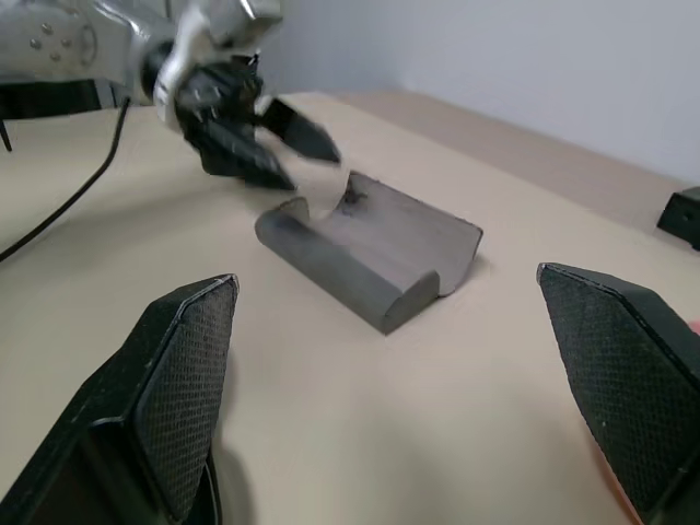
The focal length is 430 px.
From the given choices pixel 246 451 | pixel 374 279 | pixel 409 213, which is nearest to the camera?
pixel 246 451

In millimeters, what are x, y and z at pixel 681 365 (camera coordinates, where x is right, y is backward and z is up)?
(47, -60, -15)

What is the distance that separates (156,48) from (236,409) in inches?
10.47

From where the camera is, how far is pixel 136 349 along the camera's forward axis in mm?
65

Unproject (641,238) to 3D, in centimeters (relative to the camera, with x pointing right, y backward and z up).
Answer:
(28.8, -41.7, 2.2)

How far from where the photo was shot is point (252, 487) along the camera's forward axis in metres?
0.194

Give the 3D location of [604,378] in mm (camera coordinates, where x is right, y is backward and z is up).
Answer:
(46, -76, -21)

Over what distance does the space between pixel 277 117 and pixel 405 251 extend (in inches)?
6.09

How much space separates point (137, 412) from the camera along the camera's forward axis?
0.057 m

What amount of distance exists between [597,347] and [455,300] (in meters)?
0.239

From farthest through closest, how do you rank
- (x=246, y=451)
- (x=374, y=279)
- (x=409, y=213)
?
(x=409, y=213) > (x=374, y=279) > (x=246, y=451)

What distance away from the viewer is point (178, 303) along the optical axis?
0.075 metres

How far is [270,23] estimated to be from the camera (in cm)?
28.7

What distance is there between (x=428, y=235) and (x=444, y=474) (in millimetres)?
193

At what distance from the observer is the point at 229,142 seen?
0.309m

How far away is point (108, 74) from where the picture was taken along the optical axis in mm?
322

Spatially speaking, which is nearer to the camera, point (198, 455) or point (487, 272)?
point (198, 455)

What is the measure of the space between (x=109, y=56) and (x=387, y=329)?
0.281 meters

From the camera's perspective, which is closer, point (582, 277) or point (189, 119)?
point (582, 277)

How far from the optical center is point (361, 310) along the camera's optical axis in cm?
28.8

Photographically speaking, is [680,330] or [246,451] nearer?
[680,330]

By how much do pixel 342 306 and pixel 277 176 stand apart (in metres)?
0.101

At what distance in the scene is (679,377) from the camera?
0.060 meters
